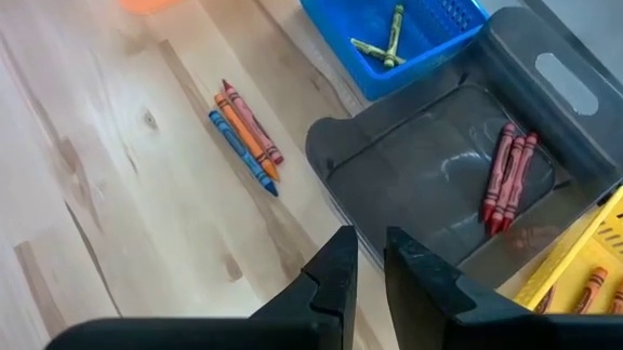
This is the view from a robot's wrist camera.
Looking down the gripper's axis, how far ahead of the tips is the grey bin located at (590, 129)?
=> 15.9 centimetres
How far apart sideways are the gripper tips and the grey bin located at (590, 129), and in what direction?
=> right by 16.9 centimetres
